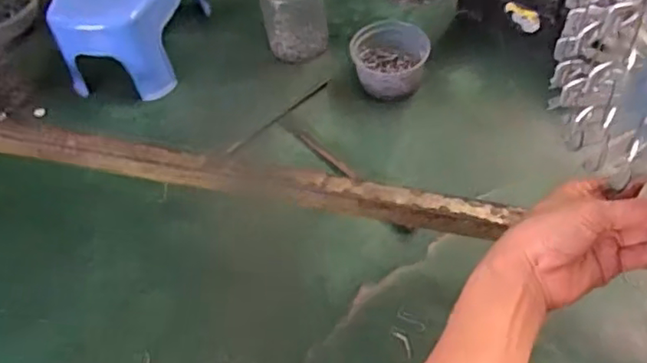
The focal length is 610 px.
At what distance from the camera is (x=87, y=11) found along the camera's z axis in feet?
3.030

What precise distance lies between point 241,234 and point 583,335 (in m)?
0.428

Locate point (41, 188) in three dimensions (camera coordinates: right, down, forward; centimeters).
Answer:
(-38.2, 0.8, 84.8)

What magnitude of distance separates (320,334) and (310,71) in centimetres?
44.2

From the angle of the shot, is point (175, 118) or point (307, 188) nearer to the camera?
point (307, 188)

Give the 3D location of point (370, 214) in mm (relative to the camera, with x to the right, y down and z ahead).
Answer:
(49, 34, 635)

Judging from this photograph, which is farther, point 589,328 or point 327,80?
point 327,80

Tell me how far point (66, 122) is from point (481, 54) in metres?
0.693

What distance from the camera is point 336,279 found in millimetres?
753

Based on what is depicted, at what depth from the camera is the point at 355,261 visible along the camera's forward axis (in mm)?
762

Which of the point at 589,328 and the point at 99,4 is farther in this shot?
the point at 99,4

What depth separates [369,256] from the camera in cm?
76.2

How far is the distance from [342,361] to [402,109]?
43.0 centimetres

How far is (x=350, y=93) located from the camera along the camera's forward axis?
0.968m

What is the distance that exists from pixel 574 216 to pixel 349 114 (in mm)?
594

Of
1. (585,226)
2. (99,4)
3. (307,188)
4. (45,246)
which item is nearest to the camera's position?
(585,226)

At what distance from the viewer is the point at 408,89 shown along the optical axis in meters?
0.931

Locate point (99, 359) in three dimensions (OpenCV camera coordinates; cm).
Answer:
(-27.6, 21.9, 77.6)

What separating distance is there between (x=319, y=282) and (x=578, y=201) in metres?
0.419

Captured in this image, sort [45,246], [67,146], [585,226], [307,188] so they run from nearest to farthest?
[585,226]
[307,188]
[67,146]
[45,246]

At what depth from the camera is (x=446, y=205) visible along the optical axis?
612 mm

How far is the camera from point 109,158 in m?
0.712

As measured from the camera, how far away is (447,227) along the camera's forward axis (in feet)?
2.013
